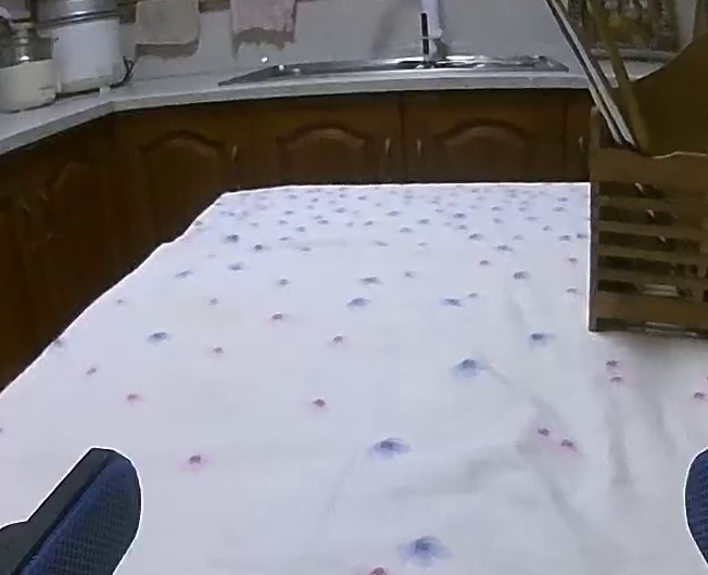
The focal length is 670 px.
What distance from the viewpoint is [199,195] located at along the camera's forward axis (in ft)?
5.046

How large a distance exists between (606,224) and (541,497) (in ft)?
0.579

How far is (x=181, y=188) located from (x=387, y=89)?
53.7 centimetres

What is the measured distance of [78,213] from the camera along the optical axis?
4.564ft

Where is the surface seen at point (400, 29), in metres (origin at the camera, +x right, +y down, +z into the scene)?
(0.124, -0.736, 1.818)

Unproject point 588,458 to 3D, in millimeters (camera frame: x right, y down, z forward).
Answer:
(104, 78, 282)

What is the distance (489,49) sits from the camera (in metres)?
1.783

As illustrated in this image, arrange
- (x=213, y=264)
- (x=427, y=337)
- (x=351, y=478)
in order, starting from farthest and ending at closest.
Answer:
(x=213, y=264)
(x=427, y=337)
(x=351, y=478)

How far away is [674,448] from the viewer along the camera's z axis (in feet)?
0.911

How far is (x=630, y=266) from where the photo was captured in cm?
37.1

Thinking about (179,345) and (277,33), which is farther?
(277,33)

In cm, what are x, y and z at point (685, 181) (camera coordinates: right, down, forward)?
(18.3, -5.8, 33.6)

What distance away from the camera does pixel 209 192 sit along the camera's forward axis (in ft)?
5.025

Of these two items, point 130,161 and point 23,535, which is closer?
point 23,535

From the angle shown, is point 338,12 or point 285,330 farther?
point 338,12

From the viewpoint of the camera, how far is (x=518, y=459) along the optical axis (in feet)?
0.938

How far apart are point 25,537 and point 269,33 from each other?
1967 mm

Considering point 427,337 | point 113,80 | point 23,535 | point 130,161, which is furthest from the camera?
point 113,80

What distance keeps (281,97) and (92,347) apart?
1.102 metres

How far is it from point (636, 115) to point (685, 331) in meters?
0.136

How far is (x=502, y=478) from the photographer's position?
276mm

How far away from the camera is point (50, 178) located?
1.280 m

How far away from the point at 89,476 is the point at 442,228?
512 mm
